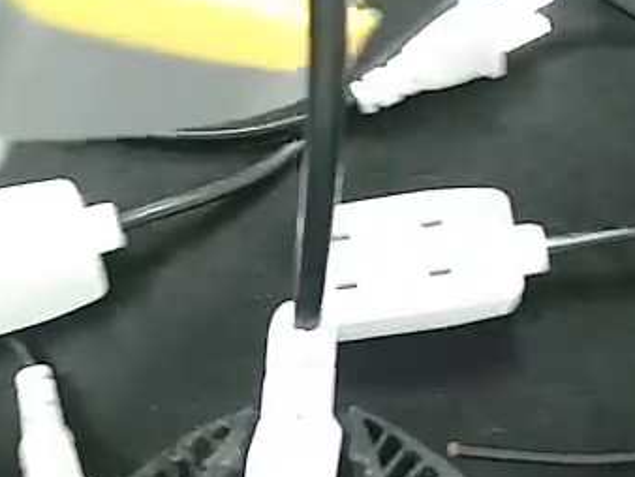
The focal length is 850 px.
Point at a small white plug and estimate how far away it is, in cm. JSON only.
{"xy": [466, 42], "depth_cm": 21.1}
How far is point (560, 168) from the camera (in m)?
0.22
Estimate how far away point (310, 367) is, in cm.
12.1
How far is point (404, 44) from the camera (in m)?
0.22
